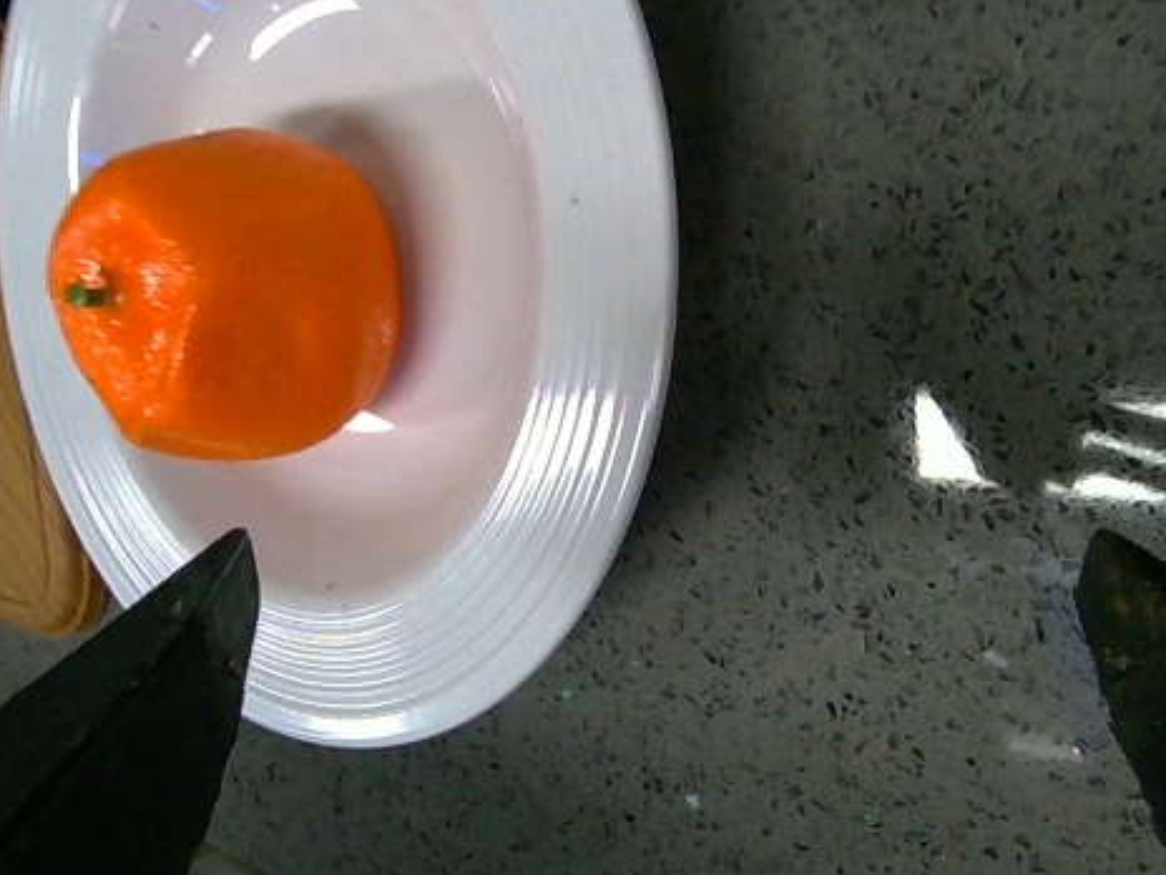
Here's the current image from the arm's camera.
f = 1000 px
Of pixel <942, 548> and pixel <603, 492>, pixel <942, 548> is lower.
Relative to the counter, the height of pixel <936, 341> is 0.0 in.
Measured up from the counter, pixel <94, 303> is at 2.6 in.
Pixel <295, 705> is 1.4 in above the counter.
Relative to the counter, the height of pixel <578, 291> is 1.2 in.
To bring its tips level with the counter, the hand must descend 3.3 in.
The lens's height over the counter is 6.6 in.
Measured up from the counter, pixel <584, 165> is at 1.2 in.
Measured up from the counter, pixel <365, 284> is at 0.9 in.
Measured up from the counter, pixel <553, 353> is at 1.2 in.
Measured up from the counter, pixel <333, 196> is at 1.0 in.
